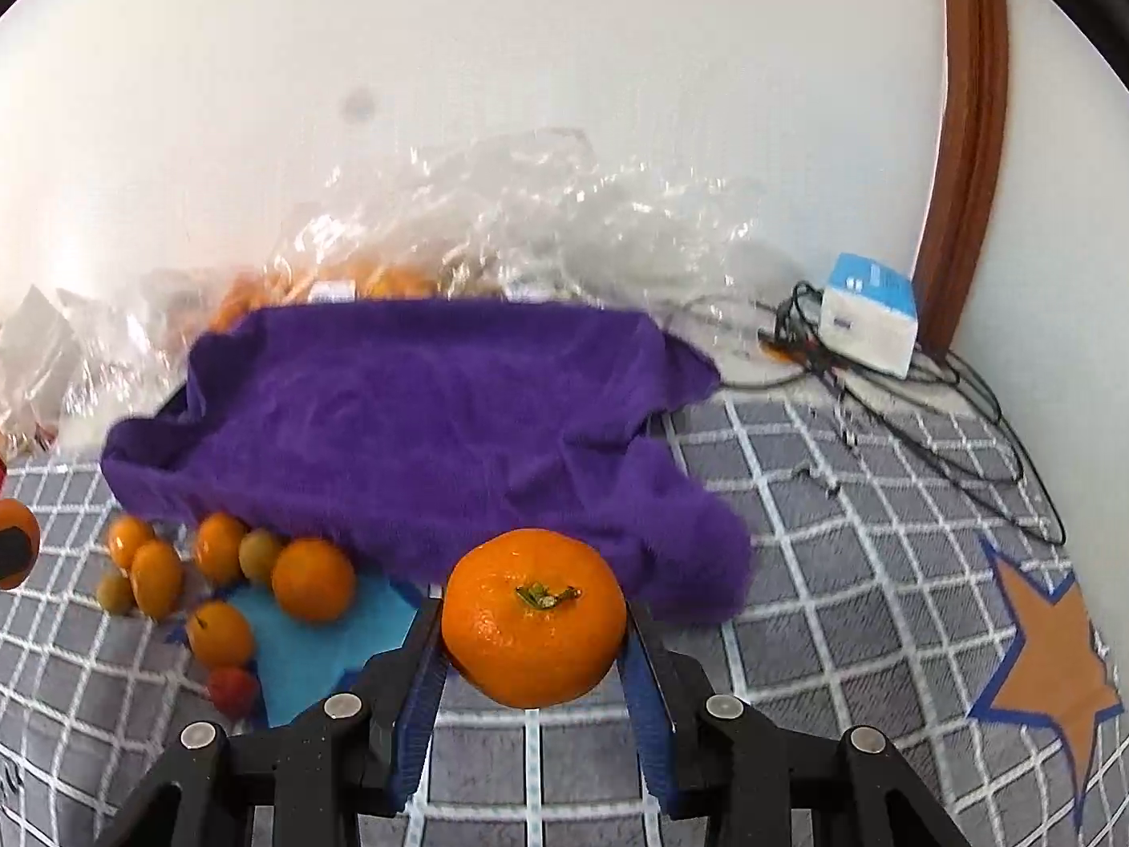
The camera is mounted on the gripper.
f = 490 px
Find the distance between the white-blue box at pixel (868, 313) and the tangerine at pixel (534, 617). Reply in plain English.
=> The tangerine lies at a distance from the white-blue box of about 390 millimetres.
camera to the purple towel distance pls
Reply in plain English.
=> Measured from the camera, the purple towel is 284 millimetres away.
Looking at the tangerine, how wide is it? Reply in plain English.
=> The width of the tangerine is 39 millimetres.
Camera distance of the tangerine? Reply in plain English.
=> The camera is separated from the tangerine by 95 millimetres.
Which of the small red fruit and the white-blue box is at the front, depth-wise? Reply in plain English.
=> Checking the small red fruit against the white-blue box, the one with less depth is the small red fruit.
